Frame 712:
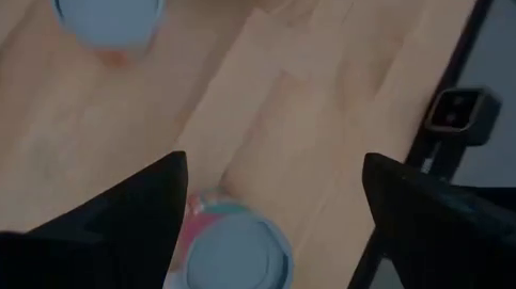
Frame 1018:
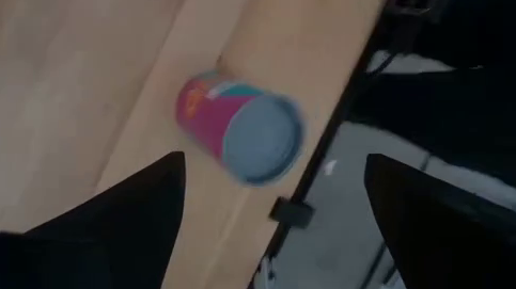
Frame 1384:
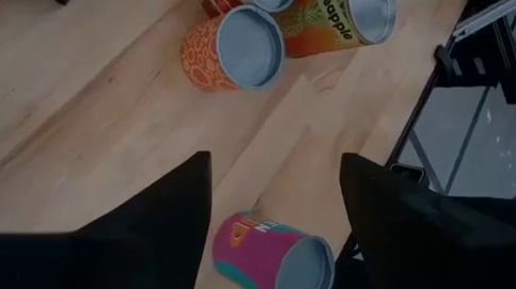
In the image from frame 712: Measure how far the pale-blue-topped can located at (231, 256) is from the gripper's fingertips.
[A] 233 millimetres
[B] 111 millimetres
[B]
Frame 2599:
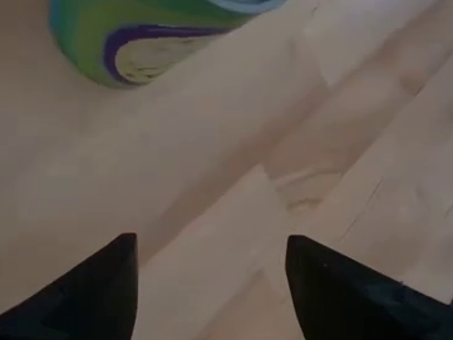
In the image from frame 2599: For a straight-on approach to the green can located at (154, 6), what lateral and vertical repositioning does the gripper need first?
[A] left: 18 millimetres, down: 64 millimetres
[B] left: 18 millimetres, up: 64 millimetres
[B]
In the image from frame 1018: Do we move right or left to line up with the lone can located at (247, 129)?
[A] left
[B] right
[A]
